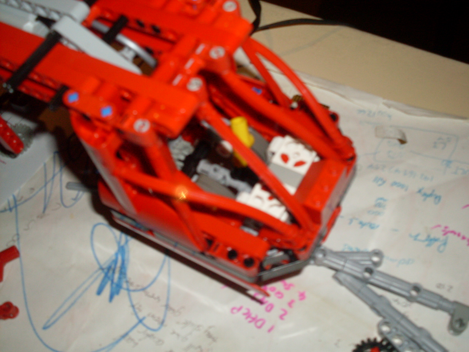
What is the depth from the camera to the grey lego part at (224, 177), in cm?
30.3
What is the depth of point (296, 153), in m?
0.297
